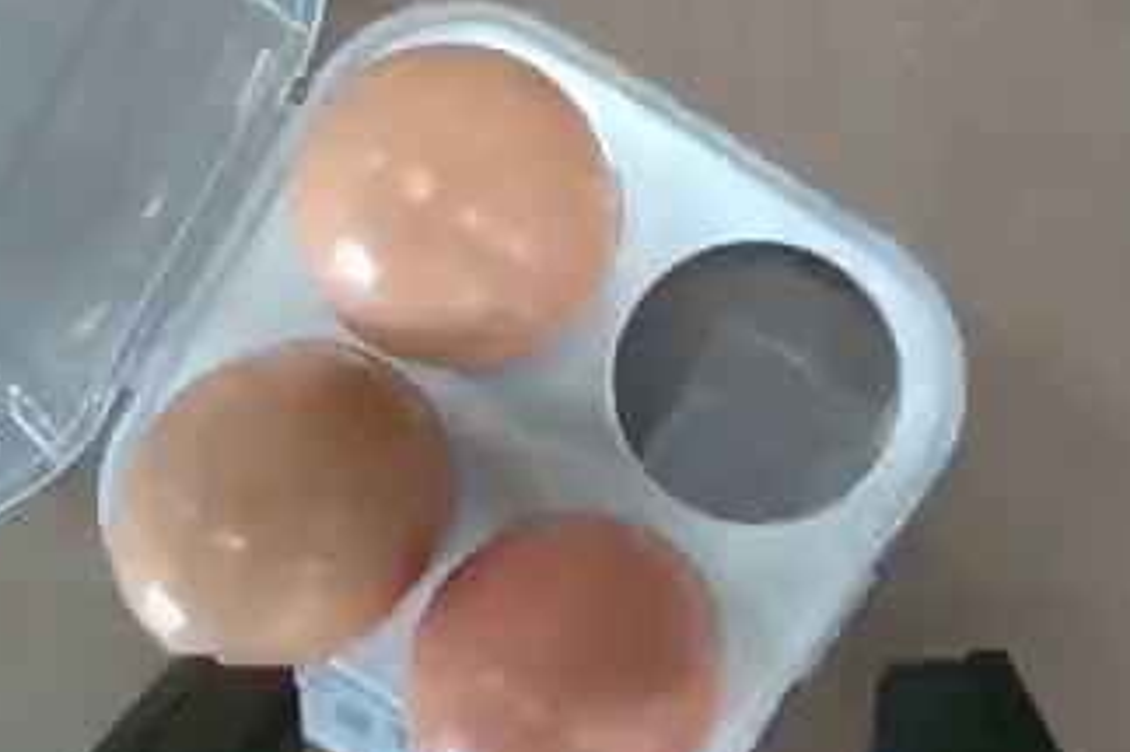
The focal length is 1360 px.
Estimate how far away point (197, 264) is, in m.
0.194
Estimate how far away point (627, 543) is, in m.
0.192
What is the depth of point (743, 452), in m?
0.221
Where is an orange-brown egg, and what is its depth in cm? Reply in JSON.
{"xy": [568, 666], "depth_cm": 17.7}
